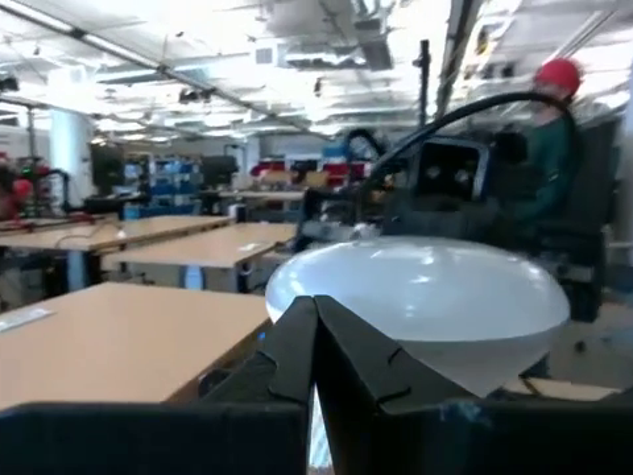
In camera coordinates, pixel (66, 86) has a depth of five hundred twenty-one centimetres.
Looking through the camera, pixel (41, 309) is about one hundred twenty-two centimetres away.
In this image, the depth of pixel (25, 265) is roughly three hundred ten centimetres.
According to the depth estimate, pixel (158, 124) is five hundred seventy centimetres from the camera.
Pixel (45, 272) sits three hundred eleven centimetres from the camera.
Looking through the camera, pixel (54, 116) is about four hundred eighty-four centimetres away.
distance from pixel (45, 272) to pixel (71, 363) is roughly two hundred seventy-seven centimetres
